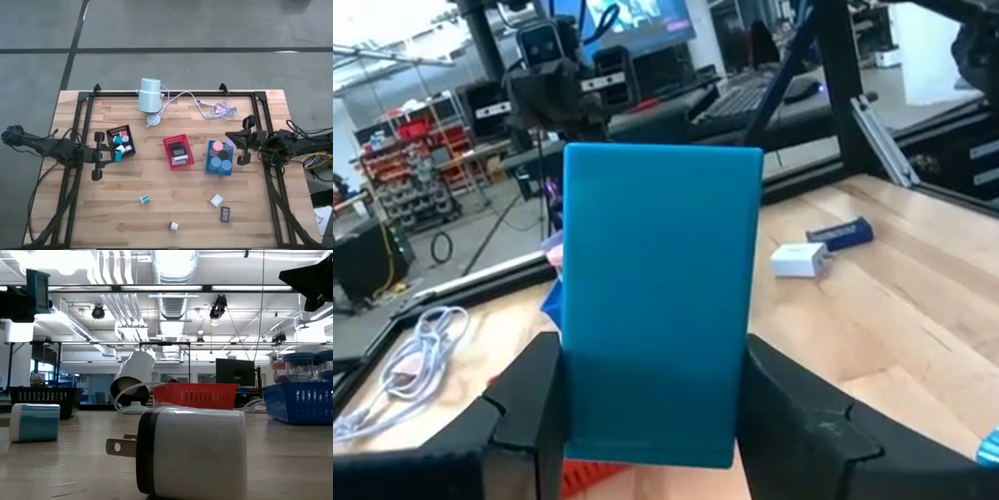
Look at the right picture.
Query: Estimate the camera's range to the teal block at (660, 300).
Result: Approximately 9.0 cm.
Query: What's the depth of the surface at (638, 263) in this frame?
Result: Looks like 8.9 cm.
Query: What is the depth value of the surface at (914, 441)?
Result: Approximately 6.7 cm.
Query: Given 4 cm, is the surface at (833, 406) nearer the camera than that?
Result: no
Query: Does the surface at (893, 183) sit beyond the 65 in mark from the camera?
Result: no
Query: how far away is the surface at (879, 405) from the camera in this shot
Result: It's about 33.3 cm away.
